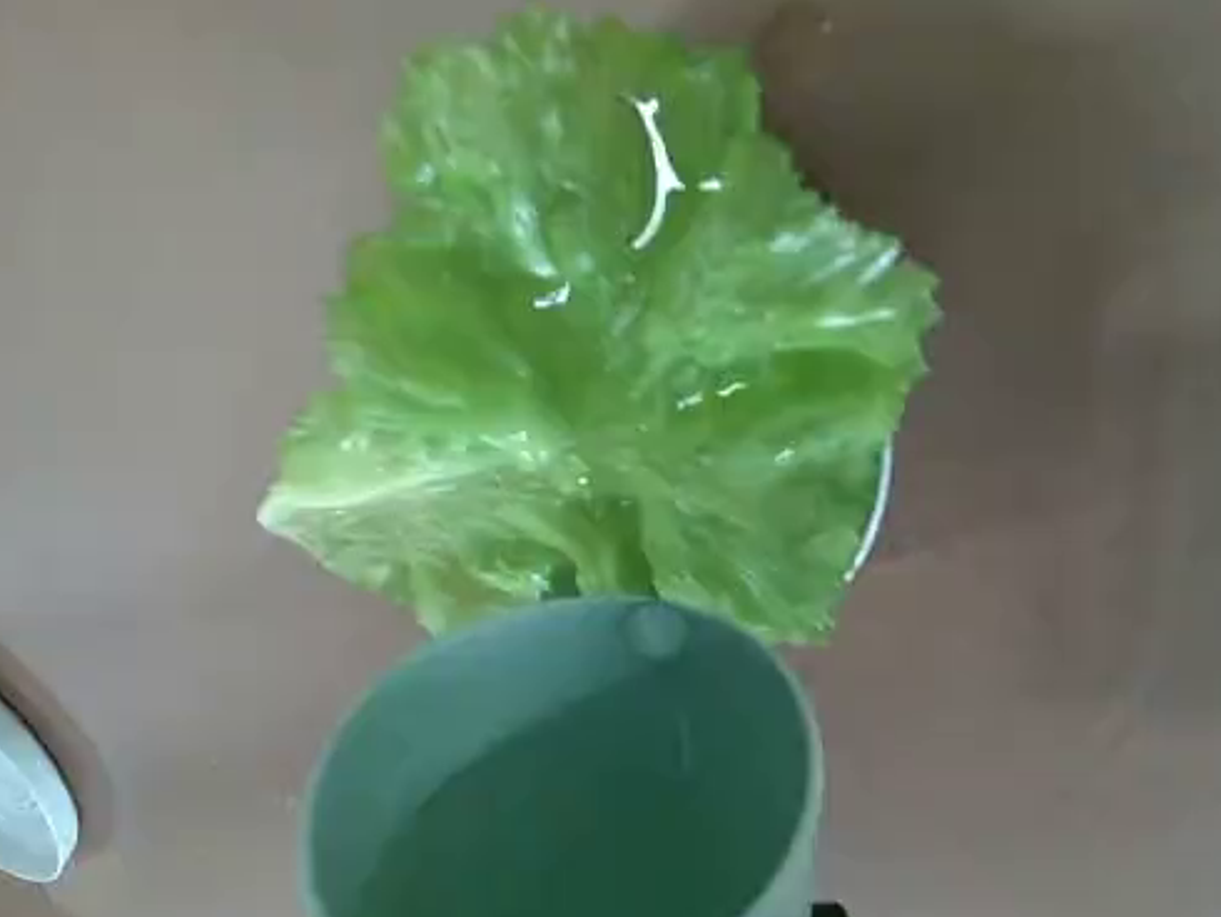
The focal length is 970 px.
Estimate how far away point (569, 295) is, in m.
0.18
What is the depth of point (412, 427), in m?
0.20
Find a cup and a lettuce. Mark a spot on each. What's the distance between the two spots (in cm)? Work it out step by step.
Cup: at (564, 813), depth ~ 16.5 cm
Lettuce: at (624, 365), depth ~ 18.5 cm
Offset in the image plane ~ 8.2 cm
Depth offset = 18.5 - 16.5 = 2.0 cm
Distance = sqrt(offset in the image plane**2 + depth offset**2) = sqrt(8.2**2 + 2.0**2) = 8.4 cm
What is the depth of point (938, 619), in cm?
25.0
